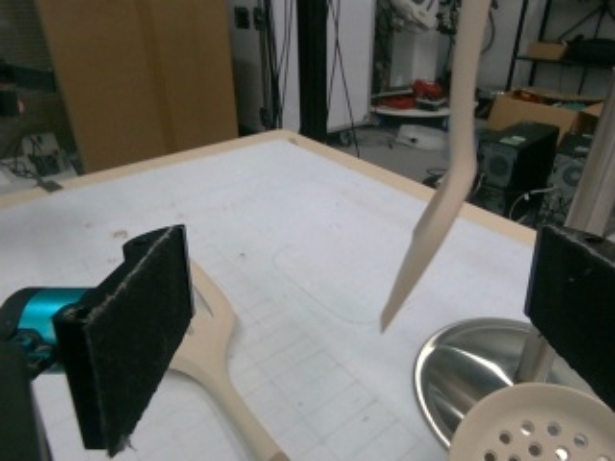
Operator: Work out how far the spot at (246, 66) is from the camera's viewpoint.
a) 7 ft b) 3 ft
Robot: a)
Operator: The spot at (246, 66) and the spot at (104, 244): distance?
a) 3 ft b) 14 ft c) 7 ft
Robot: c)
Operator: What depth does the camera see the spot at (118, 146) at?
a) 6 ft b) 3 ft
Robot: a)
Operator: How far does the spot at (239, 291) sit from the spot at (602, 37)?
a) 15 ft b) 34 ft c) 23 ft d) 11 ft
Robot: d)
